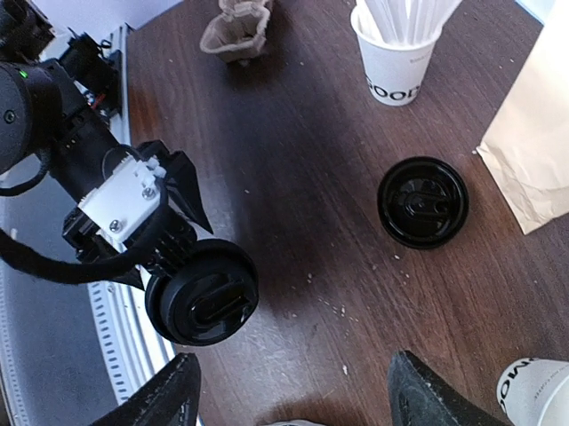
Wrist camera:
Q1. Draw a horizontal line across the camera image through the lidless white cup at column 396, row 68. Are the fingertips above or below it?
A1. below

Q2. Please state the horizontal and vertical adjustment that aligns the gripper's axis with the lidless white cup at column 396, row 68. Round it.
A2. 10 cm to the right and 11 cm up

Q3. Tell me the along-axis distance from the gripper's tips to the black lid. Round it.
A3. 20 cm

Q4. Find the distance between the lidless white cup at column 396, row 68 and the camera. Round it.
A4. 26 cm

